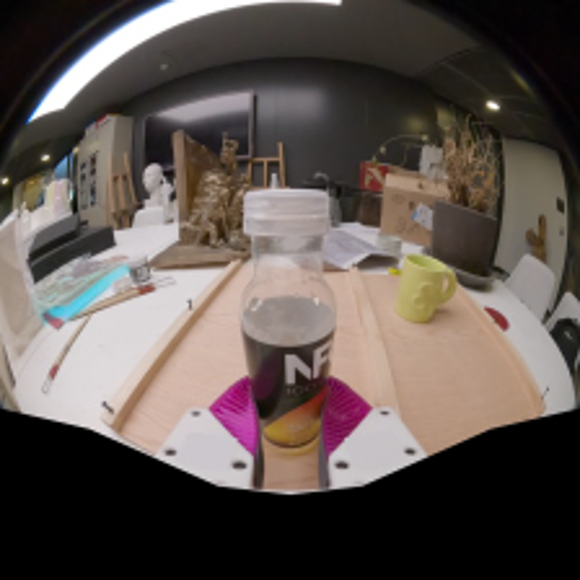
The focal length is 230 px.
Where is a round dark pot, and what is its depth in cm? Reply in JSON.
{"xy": [464, 239], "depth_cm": 44.7}
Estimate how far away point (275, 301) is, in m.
0.090
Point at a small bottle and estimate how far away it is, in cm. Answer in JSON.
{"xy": [288, 312], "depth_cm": 8.9}
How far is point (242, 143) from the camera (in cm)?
208.2
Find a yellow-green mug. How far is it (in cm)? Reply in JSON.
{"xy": [425, 286], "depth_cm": 30.4}
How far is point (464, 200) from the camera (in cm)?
46.1
